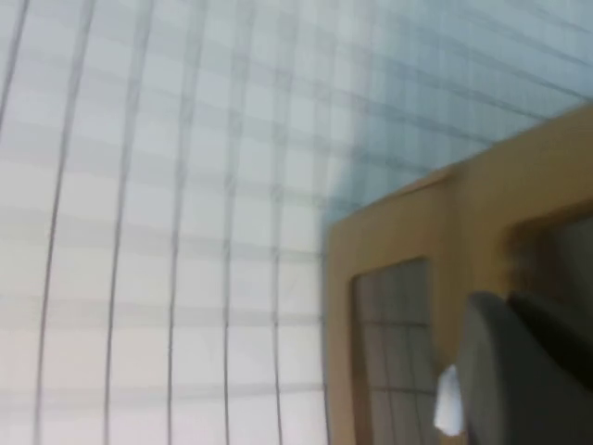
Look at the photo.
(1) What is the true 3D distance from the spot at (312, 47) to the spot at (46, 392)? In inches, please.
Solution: 16.4 inches
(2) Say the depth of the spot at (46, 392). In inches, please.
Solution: 14.8 inches
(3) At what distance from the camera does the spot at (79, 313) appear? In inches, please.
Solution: 15.8 inches
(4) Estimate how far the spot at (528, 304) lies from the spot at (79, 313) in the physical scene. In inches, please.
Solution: 14.0 inches
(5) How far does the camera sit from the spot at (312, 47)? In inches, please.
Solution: 23.5 inches
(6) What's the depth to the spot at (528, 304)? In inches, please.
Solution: 4.2 inches
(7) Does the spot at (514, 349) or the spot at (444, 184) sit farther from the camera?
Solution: the spot at (444, 184)
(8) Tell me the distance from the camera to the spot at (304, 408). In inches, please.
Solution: 17.7 inches
